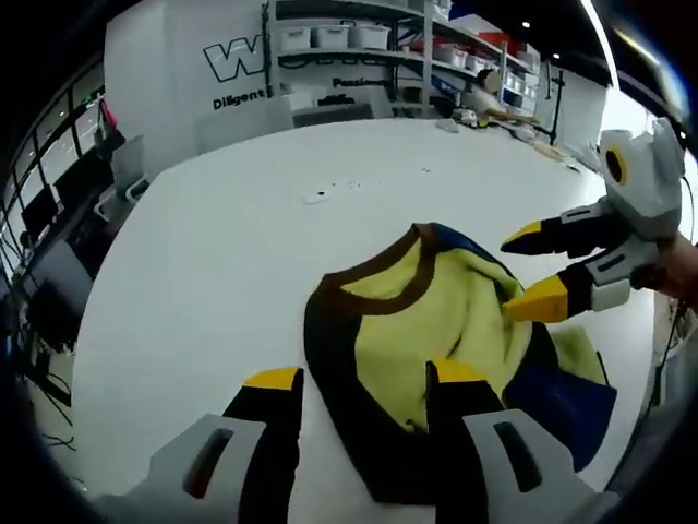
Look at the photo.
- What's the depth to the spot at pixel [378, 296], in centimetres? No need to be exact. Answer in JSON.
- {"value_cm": 21}
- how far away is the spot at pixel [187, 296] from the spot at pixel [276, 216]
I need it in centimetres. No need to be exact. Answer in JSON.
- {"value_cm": 17}
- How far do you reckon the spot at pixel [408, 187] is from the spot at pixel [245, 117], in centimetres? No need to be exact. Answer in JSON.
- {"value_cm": 85}
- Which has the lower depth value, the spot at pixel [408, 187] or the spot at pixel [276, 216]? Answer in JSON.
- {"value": "spot at pixel [276, 216]"}
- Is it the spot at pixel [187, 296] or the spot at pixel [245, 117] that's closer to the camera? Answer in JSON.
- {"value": "spot at pixel [187, 296]"}
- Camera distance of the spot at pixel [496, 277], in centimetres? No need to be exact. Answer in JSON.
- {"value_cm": 18}
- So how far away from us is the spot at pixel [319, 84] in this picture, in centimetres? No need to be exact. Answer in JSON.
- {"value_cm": 194}
